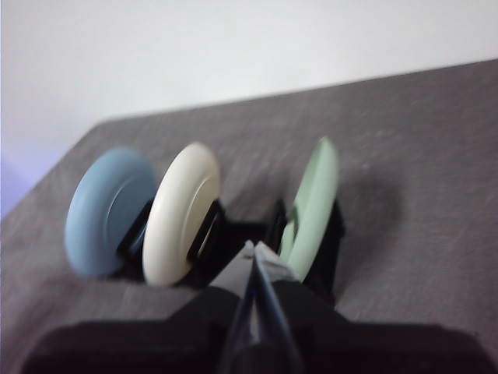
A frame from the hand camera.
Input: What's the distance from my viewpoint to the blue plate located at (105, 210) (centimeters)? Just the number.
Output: 45.0
